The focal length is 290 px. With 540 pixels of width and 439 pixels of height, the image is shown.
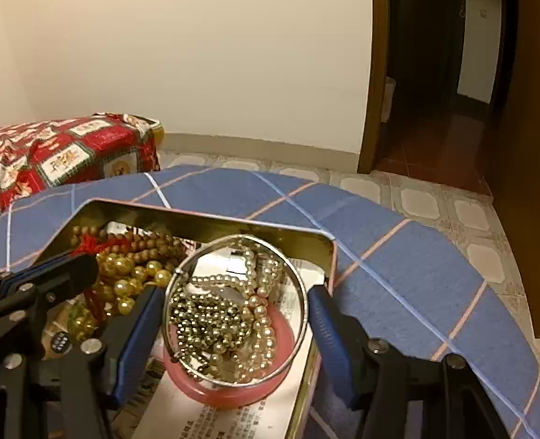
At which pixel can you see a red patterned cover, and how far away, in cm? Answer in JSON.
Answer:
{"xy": [6, 170], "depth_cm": 32.4}

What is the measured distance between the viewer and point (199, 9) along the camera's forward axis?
37.88 inches

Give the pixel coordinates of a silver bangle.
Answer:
(299, 289)

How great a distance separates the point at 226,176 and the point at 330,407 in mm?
224

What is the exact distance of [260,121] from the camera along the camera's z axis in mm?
1309

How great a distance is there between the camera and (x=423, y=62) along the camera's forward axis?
6.817ft

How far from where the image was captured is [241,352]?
0.144m

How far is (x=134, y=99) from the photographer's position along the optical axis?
4.408ft

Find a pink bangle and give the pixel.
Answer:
[230,396]

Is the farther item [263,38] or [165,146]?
[165,146]

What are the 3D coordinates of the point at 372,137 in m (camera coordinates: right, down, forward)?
(0.483, -0.373, 1.224)

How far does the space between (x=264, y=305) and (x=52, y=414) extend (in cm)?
15.9

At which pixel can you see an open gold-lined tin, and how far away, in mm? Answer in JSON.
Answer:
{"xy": [202, 221], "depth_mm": 190}

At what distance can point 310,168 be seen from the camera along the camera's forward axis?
4.590 feet

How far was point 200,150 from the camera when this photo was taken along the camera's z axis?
4.904 ft

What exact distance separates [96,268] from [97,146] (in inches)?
13.85

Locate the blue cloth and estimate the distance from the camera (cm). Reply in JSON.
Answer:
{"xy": [426, 272], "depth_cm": 18.8}

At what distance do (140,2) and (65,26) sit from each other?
0.562 m

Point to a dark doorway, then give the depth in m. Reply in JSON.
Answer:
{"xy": [426, 39], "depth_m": 1.923}

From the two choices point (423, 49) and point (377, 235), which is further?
point (423, 49)

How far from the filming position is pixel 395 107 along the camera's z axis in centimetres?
204.8

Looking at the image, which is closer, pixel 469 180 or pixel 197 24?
pixel 197 24

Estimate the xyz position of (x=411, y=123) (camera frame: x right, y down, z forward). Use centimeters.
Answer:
(107.6, -70.2, 186.4)
